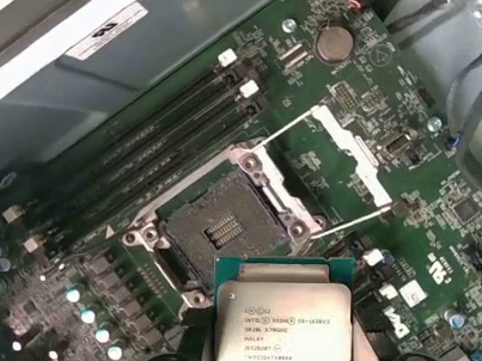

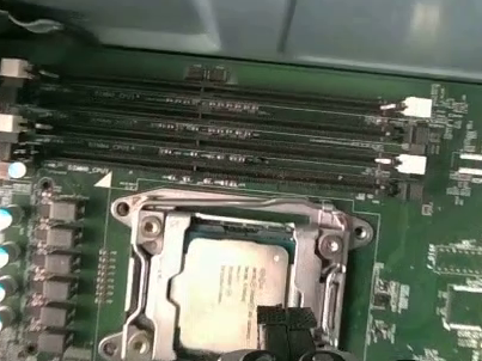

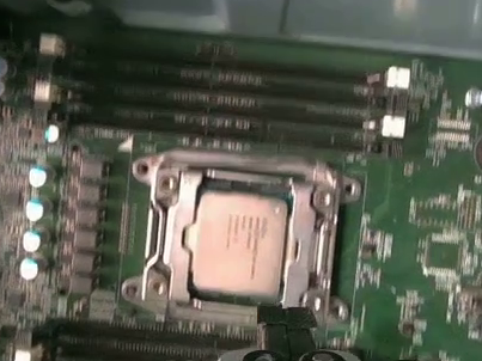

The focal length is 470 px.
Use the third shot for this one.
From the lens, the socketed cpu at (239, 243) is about 8.4 inches away.
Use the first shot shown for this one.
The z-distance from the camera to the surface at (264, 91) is 10.7 inches.
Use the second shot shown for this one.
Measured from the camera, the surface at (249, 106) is 7.4 inches away.
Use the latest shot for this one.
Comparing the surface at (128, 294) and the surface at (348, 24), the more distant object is the surface at (128, 294).
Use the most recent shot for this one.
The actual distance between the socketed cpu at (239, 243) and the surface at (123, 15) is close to 4.6 inches.
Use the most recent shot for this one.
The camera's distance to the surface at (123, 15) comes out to 8.3 inches.
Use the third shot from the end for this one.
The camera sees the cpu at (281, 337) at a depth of 5.9 inches.
